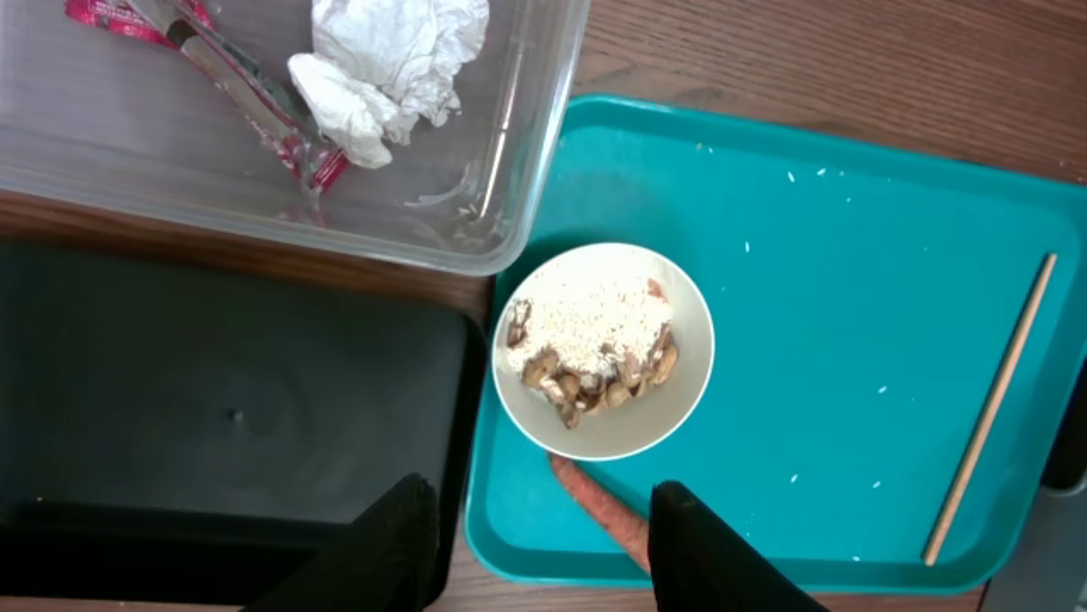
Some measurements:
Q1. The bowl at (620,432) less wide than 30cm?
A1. Yes

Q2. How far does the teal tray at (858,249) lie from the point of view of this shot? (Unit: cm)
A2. 34.9cm

